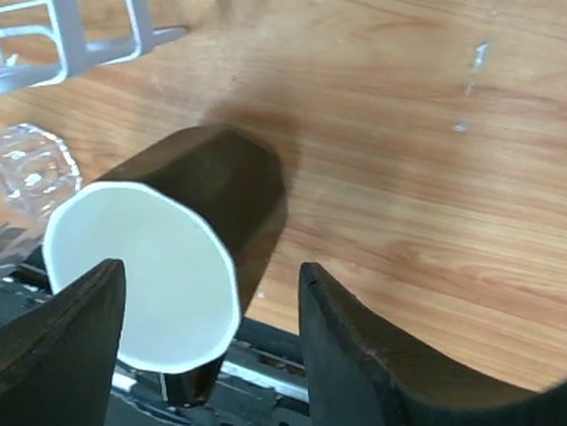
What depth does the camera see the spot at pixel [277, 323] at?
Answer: The spot at pixel [277, 323] has a depth from the camera of 34.8 cm.
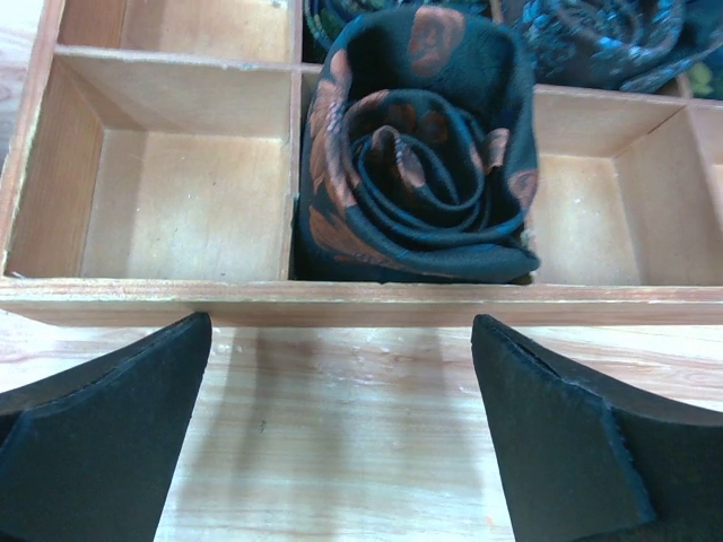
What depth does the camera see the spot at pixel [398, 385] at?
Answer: The spot at pixel [398, 385] has a depth from the camera of 18.0 cm.
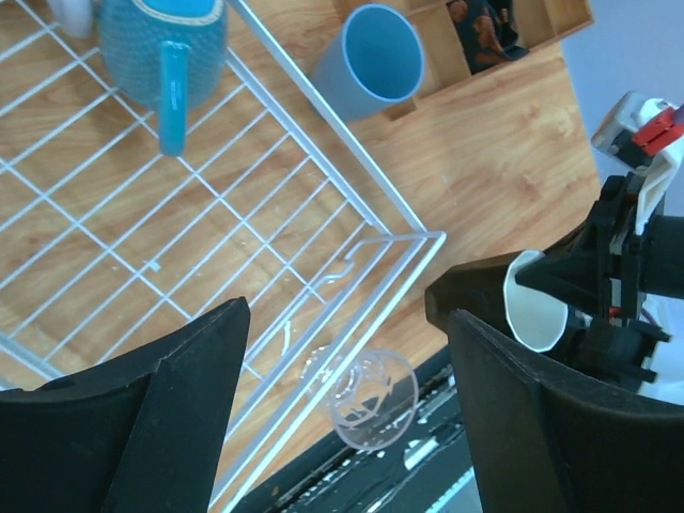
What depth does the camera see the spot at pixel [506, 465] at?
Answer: The spot at pixel [506, 465] has a depth from the camera of 9.1 cm.
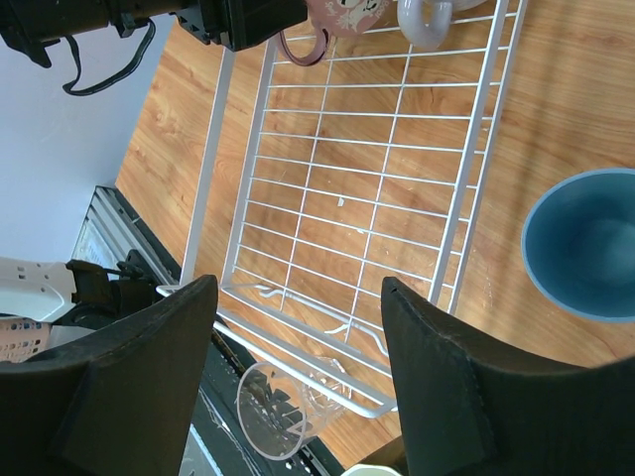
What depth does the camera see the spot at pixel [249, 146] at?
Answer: The spot at pixel [249, 146] has a depth from the camera of 43.5 cm.
